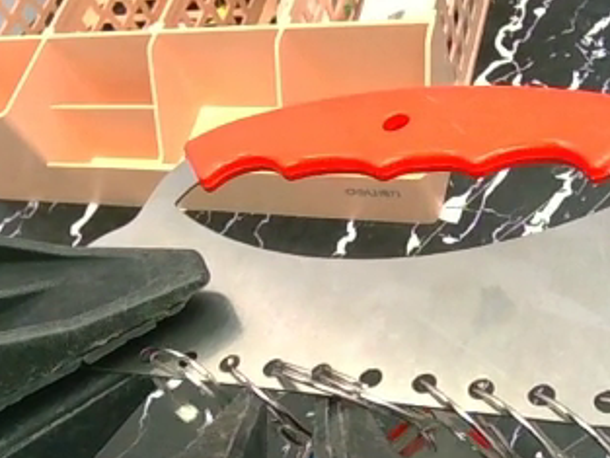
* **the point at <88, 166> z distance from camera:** 48 cm
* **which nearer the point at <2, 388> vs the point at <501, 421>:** The point at <501, 421>
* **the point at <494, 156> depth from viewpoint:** 16 cm
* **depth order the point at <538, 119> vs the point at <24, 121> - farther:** The point at <24, 121>
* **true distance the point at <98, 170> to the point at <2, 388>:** 34 cm
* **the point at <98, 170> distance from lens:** 48 cm
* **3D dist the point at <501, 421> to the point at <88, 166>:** 40 cm
